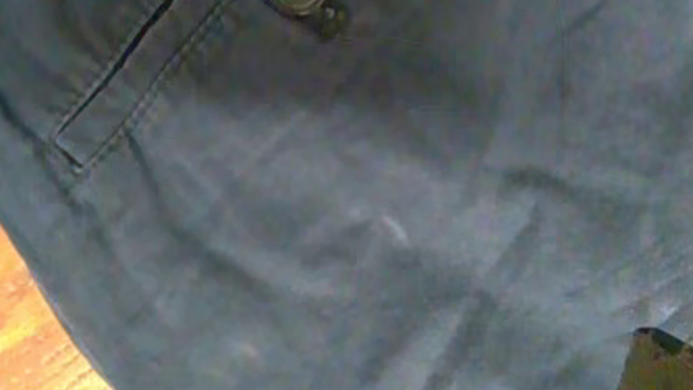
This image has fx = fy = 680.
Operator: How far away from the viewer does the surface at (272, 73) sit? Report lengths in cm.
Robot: 16.4 cm
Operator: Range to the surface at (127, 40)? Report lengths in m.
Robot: 0.162 m
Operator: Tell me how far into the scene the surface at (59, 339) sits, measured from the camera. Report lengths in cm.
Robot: 18.6 cm
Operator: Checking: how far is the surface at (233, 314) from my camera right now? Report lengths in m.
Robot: 0.172 m
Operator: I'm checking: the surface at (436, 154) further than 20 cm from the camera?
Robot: No
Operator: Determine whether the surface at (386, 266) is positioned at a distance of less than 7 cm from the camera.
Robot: No
